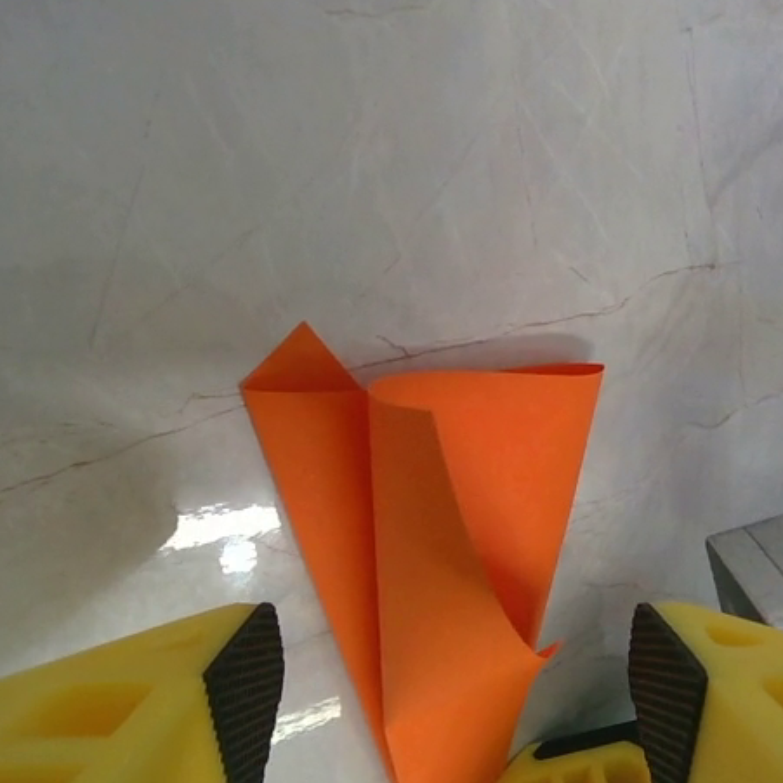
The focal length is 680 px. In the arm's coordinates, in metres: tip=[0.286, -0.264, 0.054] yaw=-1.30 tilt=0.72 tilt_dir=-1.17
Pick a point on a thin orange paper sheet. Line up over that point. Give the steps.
Thin orange paper sheet: at (426, 485)
Where the gripper would land: (323, 532)
Offset right in the image: about 0.014 m
Offset up in the image: about 0.010 m
Image right, in the arm's axes = (cos(yaw), sin(yaw)) = (cos(-1.30), sin(-1.30)) = (0.267, -0.964)
Image up, in the arm's axes = (-sin(yaw), cos(yaw)) = (0.964, 0.267)
Move = offset right * image right + offset up * image up = 0.014 * (0.267, -0.964) + 0.010 * (0.964, 0.267) = (0.013, -0.011) m
Target = tip + move = (0.286, -0.264) + (0.013, -0.011) = (0.299, -0.275) m
Distance to move = sqrt(0.013^2 + (-0.011)^2) = 0.017 m
Already lined up (within 0.02 m)? 0.017 < 0.02, so yes
